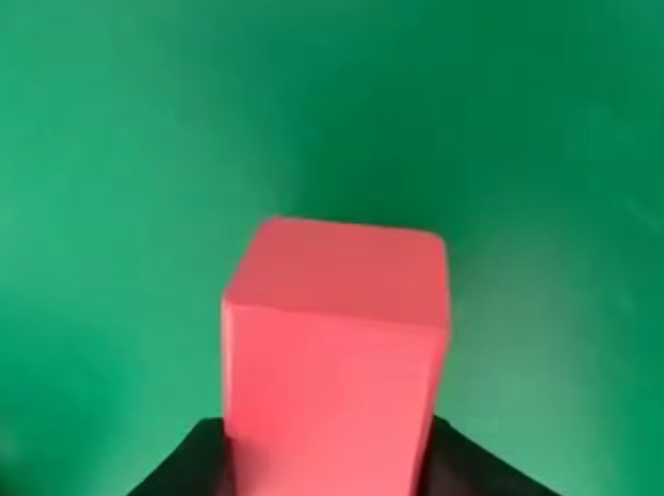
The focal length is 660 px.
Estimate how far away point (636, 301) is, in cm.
12.3
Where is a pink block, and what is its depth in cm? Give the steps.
Position in the image: (338, 301)
Edges: (224, 408), (427, 428)
Size in the image = √((427 - 224)² + (428 - 408)²) = 204 px
Actual size ≈ 2.9 cm
Depth = focal length × actual size / size in the image = 660 × 2.9 / 204 = 9.4 cm
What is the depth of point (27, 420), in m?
0.18
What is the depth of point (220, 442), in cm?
9.2
